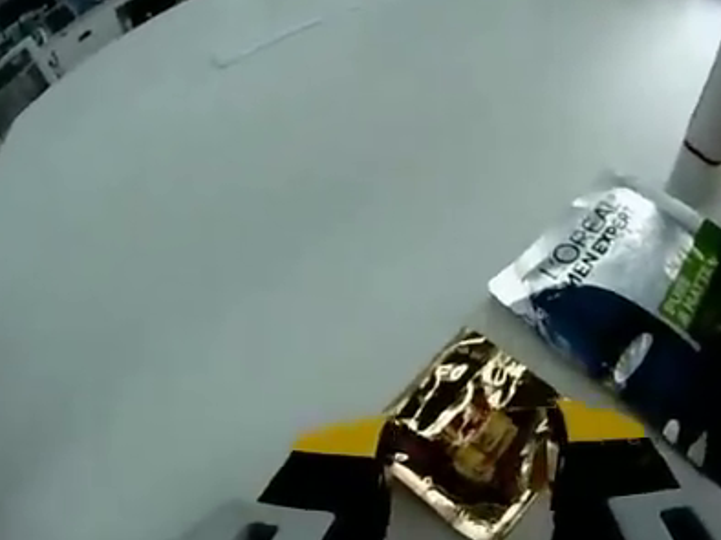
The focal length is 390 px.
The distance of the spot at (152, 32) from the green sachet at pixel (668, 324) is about 855mm.
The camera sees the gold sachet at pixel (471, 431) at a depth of 127mm.
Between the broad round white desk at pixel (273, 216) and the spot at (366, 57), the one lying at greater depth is the spot at (366, 57).
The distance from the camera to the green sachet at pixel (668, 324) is 122mm.
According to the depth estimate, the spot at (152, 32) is 573mm from the camera.
